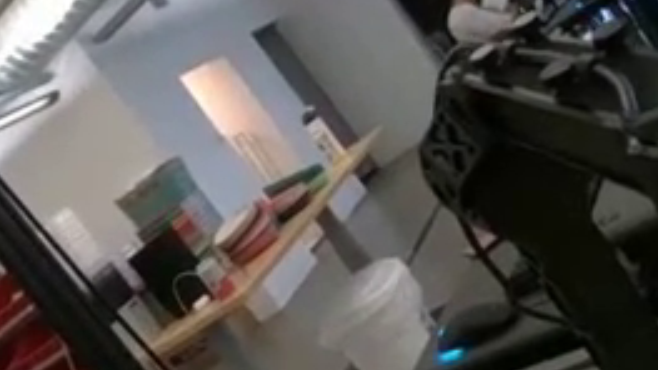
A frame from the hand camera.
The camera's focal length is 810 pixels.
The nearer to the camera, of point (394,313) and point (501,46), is point (501,46).
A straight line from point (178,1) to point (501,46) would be 5.06 m long.
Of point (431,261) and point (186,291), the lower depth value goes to point (186,291).
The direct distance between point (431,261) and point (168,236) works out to 1.86 m.
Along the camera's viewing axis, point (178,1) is 5.22 m out.
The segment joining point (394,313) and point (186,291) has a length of 0.97 m.
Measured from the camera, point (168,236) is 2.50 m away.
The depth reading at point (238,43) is 5.34 m.
